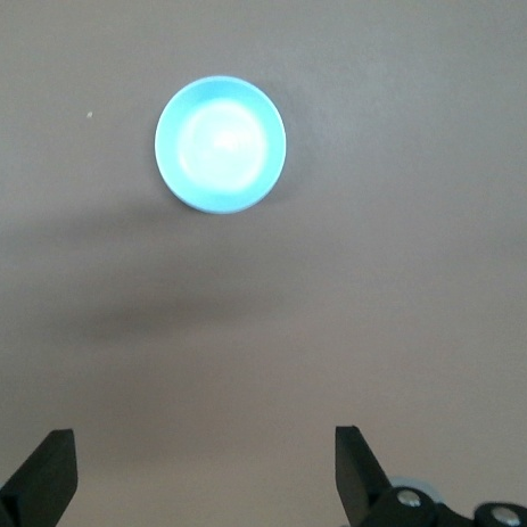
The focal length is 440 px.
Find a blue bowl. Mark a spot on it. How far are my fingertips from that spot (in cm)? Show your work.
Where the fingertips would meet: pixel (206, 435), depth ~ 16.4 cm
Blue bowl: pixel (219, 143), depth ~ 44.4 cm
Forward = object depth - fingertip depth = 44.4 - 16.4 = 28.0 cm
Right of the fingertips ~ -0.5 cm
Down from the fingertips ~ -19.2 cm
Total distance = sqrt(forward**2 + right**2 + down**2) = sqrt(28.0**2 + (-0.5)**2 + (-19.2)**2) = 34.0 cm
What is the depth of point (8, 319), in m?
0.487
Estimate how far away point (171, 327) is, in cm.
48.9
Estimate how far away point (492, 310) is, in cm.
48.2
